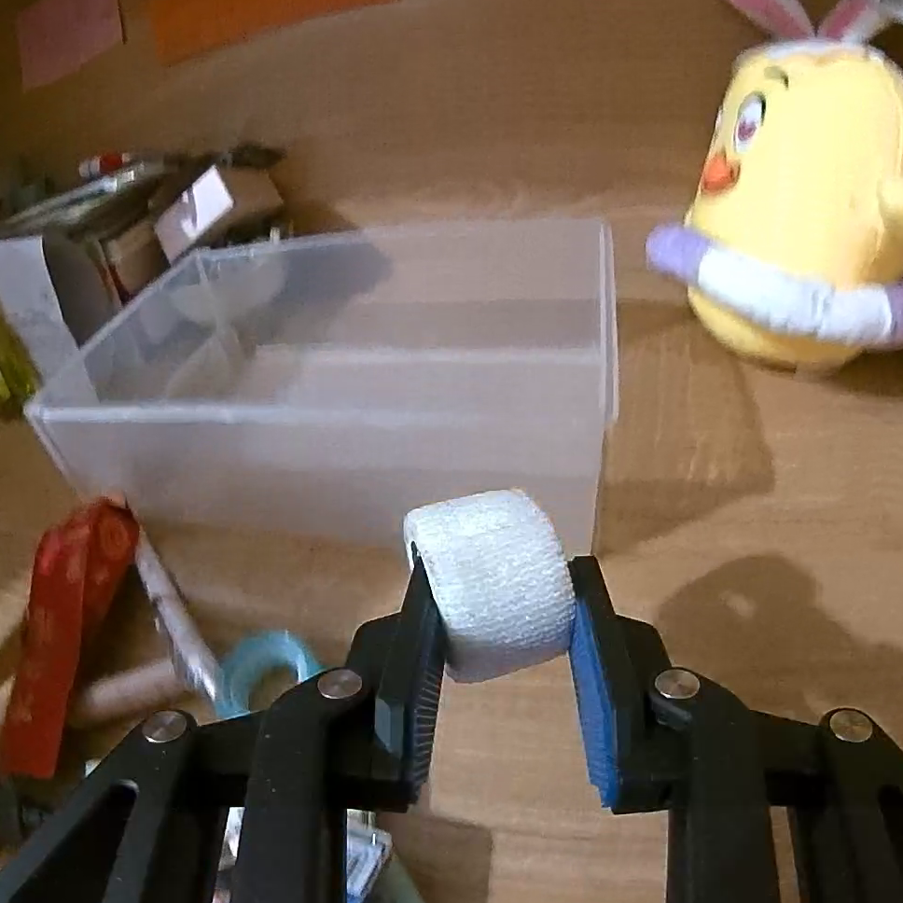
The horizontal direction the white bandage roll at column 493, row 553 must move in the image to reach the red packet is left.
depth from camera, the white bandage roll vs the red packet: closer
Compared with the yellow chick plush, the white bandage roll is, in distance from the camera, closer.
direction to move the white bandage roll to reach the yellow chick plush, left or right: right
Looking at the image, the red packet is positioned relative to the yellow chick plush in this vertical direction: down.
